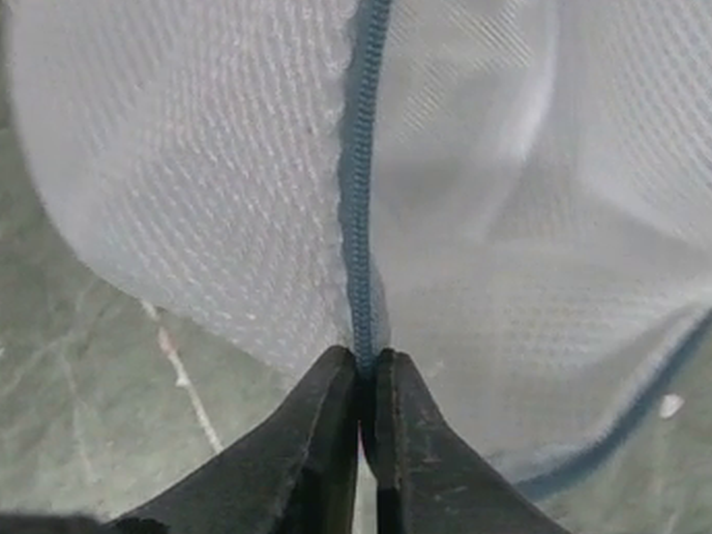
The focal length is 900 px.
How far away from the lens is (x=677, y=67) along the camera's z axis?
18.5 centimetres

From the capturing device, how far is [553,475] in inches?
7.25

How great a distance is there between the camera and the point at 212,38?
0.14m

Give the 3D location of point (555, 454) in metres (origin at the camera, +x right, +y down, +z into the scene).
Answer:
(0.041, 0.039, 0.183)

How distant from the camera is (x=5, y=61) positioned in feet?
0.94

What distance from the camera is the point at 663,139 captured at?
192mm

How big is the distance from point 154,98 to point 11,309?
0.17m

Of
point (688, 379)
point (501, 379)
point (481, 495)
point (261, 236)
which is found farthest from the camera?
point (688, 379)

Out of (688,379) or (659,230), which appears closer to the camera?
(659,230)

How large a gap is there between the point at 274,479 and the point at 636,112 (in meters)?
0.14

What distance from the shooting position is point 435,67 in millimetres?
213

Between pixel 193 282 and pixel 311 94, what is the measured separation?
4.5cm

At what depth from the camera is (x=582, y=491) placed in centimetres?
35.9

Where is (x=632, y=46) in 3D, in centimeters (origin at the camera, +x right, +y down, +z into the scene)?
(6.0, -4.8, 19.0)

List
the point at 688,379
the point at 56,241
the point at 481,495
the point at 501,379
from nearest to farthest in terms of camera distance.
the point at 481,495 → the point at 501,379 → the point at 56,241 → the point at 688,379

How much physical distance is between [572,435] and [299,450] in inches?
4.01

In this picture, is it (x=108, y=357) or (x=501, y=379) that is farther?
(x=108, y=357)

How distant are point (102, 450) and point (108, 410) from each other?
0.046 ft

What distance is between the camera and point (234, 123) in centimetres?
13.9

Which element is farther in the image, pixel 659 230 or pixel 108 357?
pixel 108 357

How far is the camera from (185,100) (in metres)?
0.15

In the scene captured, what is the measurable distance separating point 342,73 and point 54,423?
0.22 meters

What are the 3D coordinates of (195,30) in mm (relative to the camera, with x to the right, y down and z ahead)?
(-25, -38, 144)
